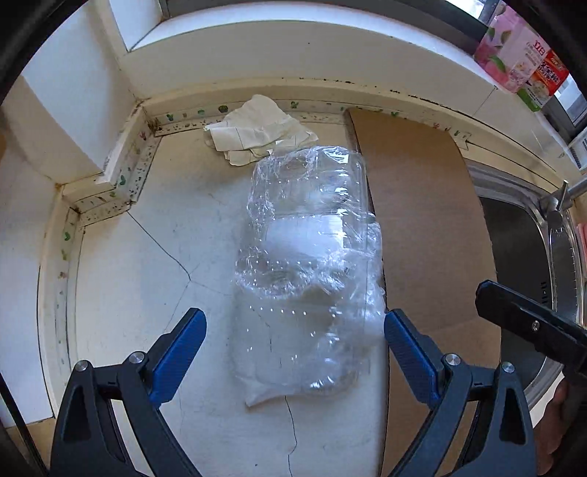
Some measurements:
The spot at pixel 389,99 is at a depth of 20.2 cm.
From the viewpoint of this photo, the spot at pixel 297,237 is 13.7 cm away.
The 3D distance between the spot at pixel 159,193 and the spot at pixel 389,99 comes to 27.0 cm.
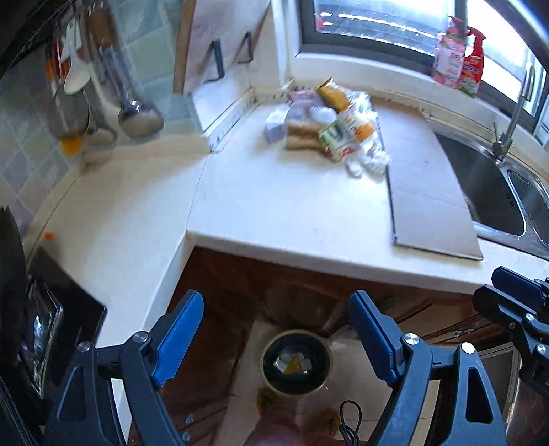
The spot at pixel 437,266 is at a depth of 22.9 cm.
From the viewpoint of this photo, the spot at pixel 207,165 is 38.9 cm away.
The 3D distance between the spot at pixel 236,108 and the spot at pixel 437,266 comes to 51.0 cm.
